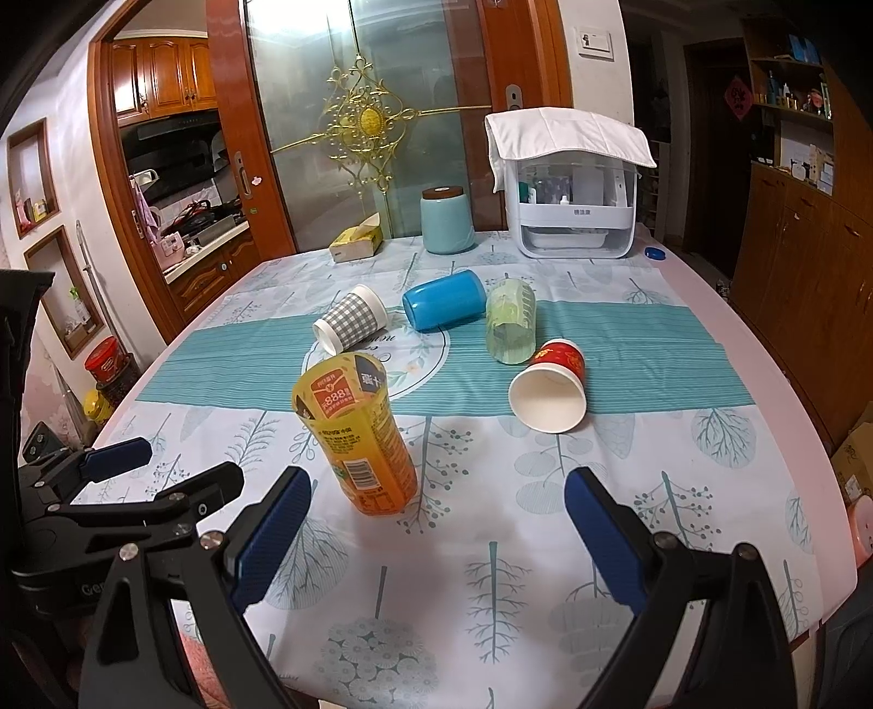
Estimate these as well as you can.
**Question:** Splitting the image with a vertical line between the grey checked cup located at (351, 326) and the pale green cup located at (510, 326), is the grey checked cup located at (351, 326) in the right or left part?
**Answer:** left

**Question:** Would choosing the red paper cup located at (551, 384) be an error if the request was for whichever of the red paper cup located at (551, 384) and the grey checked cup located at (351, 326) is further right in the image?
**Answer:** no

